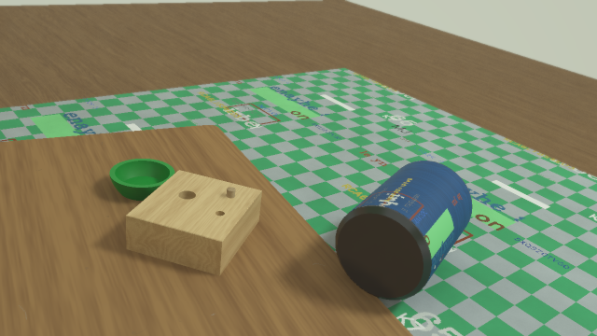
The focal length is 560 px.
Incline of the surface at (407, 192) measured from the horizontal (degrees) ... 1 deg
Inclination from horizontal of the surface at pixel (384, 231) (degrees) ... 90 deg
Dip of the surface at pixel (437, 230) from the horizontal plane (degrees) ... 53 deg
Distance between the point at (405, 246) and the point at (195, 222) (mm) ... 155mm
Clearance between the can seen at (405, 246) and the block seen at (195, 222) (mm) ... 75mm
